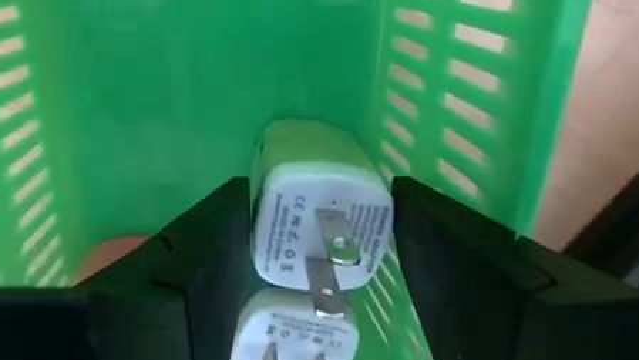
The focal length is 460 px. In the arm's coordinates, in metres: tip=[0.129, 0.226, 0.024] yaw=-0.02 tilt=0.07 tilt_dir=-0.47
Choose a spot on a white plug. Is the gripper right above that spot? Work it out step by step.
White plug: at (319, 212)
Going straight down, the gripper lands at: (320, 194)
Error right in the image ≈ -0.002 m
Error up in the image ≈ 0.005 m (measured parallel to the ground, though from here the point appears below the landing spot)
Image right, in the arm's axes = (cos(yaw), sin(yaw)) = (cos(-0.02), sin(-0.02)) = (1.000, -0.020)
Image up, in the arm's axes = (-sin(yaw), cos(yaw)) = (0.020, 1.000)
Move = error right × image right + error up × image up = -0.002 × (1.000, -0.020) + 0.005 × (0.020, 1.000) = (-0.002, 0.005) m
Target = tip + move = (0.129, 0.226) + (-0.002, 0.005) = (0.127, 0.231) m
Distance to move = √((-0.002)² + 0.005²) = 0.005 m
Lined up (within 0.02 m)? 0.005 < 0.02, so yes
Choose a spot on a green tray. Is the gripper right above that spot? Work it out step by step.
Green tray: at (174, 14)
Going straight down, the gripper lands at: (320, 194)
Error right in the image ≈ -0.035 m
Error up in the image ≈ 0.038 m
Image right, in the arm's axes = (cos(yaw), sin(yaw)) = (cos(-0.02), sin(-0.02)) = (1.000, -0.020)
Image up, in the arm's axes = (-sin(yaw), cos(yaw)) = (0.020, 1.000)
Move = error right × image right + error up × image up = -0.035 × (1.000, -0.020) + 0.038 × (0.020, 1.000) = (-0.034, 0.039) m
Target = tip + move = (0.129, 0.226) + (-0.034, 0.039) = (0.095, 0.265) m
Distance to move = √((-0.034)² + 0.039²) = 0.052 m
Lined up (within 0.02 m)? 0.052 ≥ 0.02, so no
